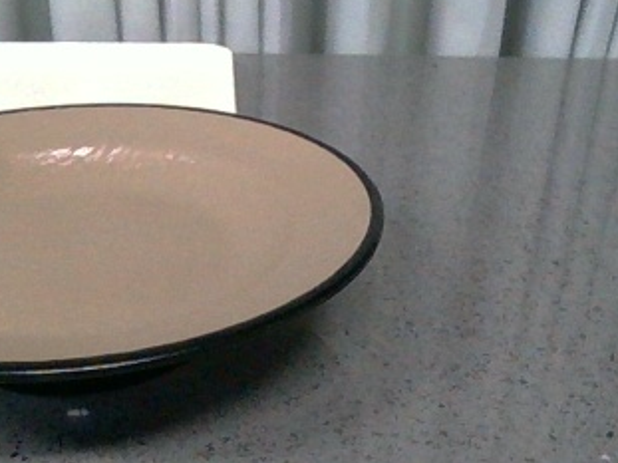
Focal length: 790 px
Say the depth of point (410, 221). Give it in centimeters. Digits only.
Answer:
39.6
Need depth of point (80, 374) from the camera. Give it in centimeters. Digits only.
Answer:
18.6
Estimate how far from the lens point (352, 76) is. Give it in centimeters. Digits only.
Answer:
65.6
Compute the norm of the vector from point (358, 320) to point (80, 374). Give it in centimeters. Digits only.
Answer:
14.2
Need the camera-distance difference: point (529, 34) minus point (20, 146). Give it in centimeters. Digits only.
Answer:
40.1
